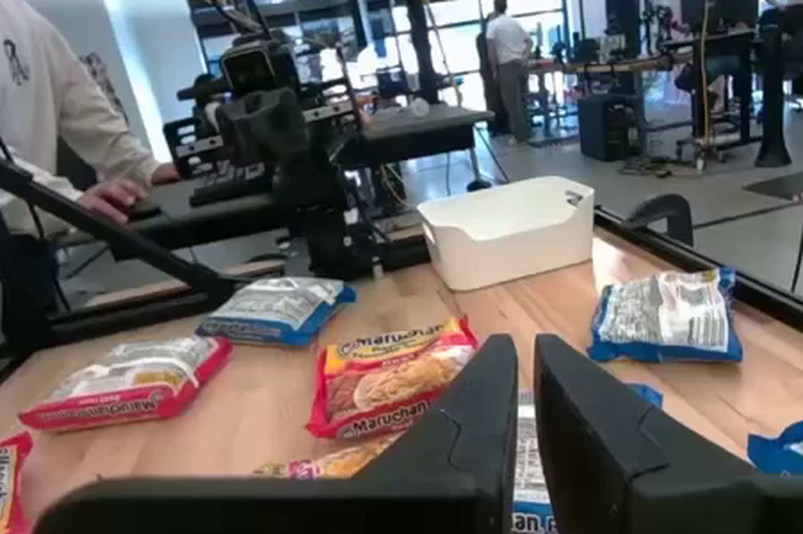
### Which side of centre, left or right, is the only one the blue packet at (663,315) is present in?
right

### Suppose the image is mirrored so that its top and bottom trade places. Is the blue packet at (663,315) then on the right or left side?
right

